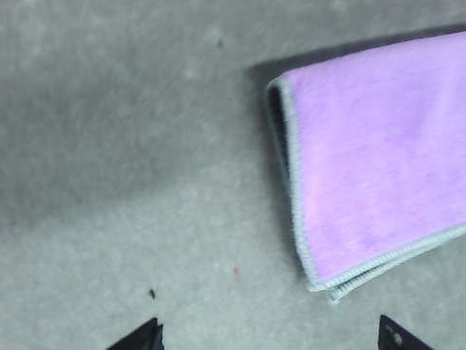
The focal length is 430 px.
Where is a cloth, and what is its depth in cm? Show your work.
Pixel: (421, 152)
Edge pixels: (410, 41), (451, 239)
Size in pixels = √((451 - 410)² + (239 - 41)²) = 202 px
True size ≈ 12.3 cm
Depth = focal length · true size / size in pixels = 430 · 12.3 / 202 = 26.2 cm
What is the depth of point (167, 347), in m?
0.22
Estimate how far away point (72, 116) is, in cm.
18.8
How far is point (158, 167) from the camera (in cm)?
20.6
